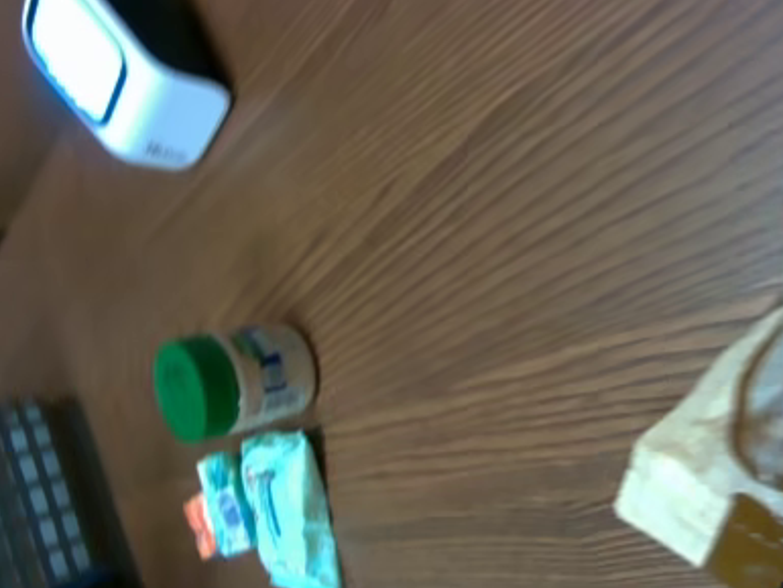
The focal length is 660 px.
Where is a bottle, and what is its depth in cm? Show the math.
Location: (234, 379)
Edges: (156, 397), (313, 361)
Size in the image = √((313 - 156)² + (397 - 361)²) = 161 px
Actual size ≈ 10.1 cm
Distance from the camera = focal length × actual size / size in the image = 660 × 10.1 / 161 = 41.4 cm
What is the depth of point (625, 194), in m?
0.276
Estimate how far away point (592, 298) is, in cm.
29.6
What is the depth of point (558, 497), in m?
0.332
